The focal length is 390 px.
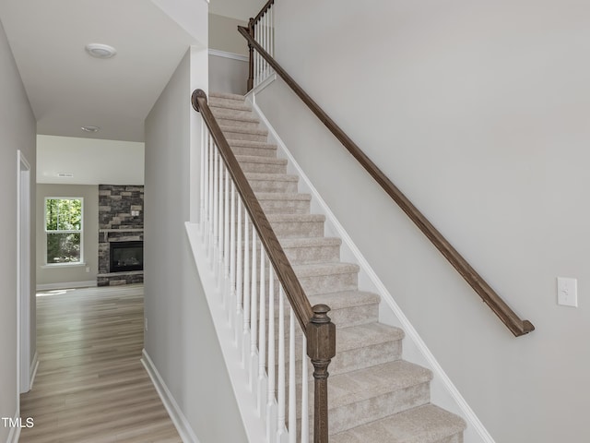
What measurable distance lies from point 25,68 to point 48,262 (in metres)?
8.04

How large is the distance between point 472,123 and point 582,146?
0.56 metres

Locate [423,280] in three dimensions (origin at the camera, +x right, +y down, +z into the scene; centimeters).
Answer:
(77, 35, 234)

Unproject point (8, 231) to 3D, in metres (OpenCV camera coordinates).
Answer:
(-1.84, 0.06, 2.51)

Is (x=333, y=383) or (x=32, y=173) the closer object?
(x=333, y=383)

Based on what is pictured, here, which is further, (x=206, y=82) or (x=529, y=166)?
(x=206, y=82)

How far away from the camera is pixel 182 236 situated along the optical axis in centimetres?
278

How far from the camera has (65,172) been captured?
27.7 ft

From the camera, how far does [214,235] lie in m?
2.35

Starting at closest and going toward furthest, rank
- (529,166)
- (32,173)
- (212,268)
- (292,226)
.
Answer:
(529,166) → (212,268) → (292,226) → (32,173)

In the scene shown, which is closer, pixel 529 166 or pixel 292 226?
pixel 529 166

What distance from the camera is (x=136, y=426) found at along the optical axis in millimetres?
2879

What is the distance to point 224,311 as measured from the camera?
2158 mm

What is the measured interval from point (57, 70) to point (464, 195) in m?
2.97

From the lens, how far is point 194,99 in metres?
2.58

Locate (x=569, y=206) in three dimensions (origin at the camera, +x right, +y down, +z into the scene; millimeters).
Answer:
(1156, -64, 1650)

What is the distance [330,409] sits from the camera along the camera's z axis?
190 cm

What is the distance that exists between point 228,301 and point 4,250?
4.67 feet

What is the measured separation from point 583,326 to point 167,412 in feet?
9.39

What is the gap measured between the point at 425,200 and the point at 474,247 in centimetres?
42

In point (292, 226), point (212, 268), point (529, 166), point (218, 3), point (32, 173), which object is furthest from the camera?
point (218, 3)

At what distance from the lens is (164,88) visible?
3.34 m

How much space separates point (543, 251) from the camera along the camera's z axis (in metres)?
1.75
